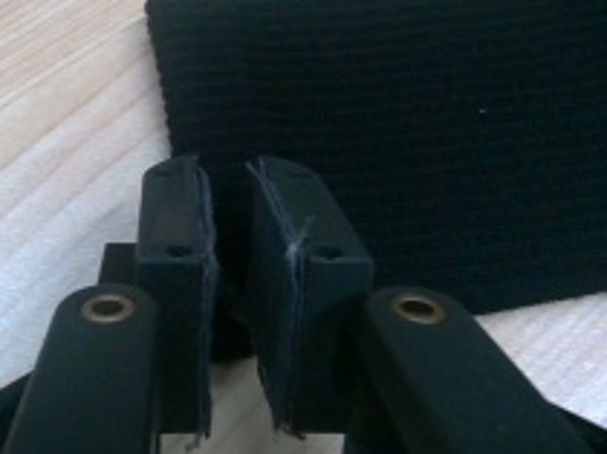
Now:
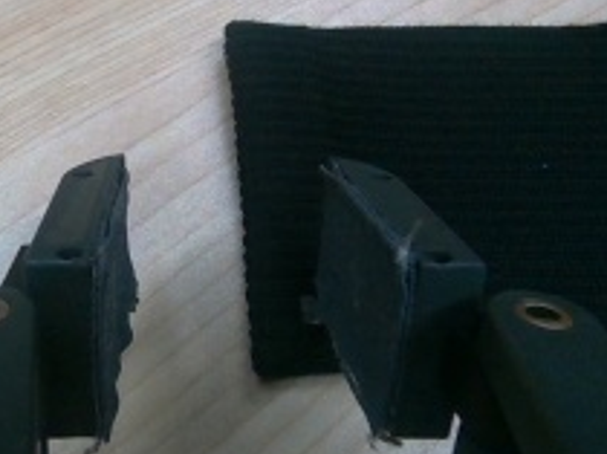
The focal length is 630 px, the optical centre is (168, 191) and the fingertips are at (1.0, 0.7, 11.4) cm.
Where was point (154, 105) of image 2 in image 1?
[73, 85]
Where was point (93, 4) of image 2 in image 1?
out of view
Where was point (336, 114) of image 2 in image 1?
[264, 82]
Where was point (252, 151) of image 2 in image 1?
[182, 130]
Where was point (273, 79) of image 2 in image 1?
[198, 54]
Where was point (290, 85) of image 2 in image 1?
[216, 58]
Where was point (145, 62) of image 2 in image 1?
[62, 41]
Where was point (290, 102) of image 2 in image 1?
[217, 76]
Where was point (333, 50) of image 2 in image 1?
[257, 16]
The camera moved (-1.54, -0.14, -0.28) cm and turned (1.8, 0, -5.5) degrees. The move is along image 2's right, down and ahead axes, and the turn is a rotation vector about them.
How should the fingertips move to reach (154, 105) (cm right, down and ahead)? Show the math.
Match in image 1: (73, 85)
Lens distortion: small
Corrected for the turn = (73, 85) rotated by (-1.8, 0, 5.5) degrees = (83, 97)
Parallax in x = 83 - 154 = -71 px
Pixels from centre = 83 - 168 = -85 px
Depth = (focal length * move right - pixels from centre * move ahead) / parallax = (630 * (-1.54) - (-85) * (-0.28)) / (-71) = (-970.2 - 23.8) / (-71) = -994 / (-71) = 14.0 cm
Right of the camera = (x - centre x) * depth / focal length = (154 - 168) * 14.0 / 630 = -0.3 cm
Down from the camera = (y - centre y) * depth / focal length = (105 - 191) * 14.0 / 630 = -1.9 cm
From the fingertips = (right, down, depth) - fingertips = (-0.3, -1.9, 14.0) - (1.0, 0.7, 11.4) = (-1.3, -2.6, 2.6) cm
If I closed now, would that point be between the fingertips? no
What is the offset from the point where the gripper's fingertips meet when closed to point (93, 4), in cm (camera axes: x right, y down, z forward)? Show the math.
Match in image 1: out of view, so can't triangulate
Depth by eye: about 15.2 cm
Right of the camera = (x - centre x) * depth / focal length = (93 - 168) * 15.2 / 630 = -1.8 cm
Down from the camera = (y - centre y) * depth / focal length = (4 - 191) * 15.2 / 630 = -4.5 cm
From the fingertips = (right, down, depth) - fingertips = (-1.8, -4.5, 15.2) - (1.0, 0.7, 11.4) = (-2.8, -5.2, 3.8) cm
If I closed now, would that point be between the fingertips? no
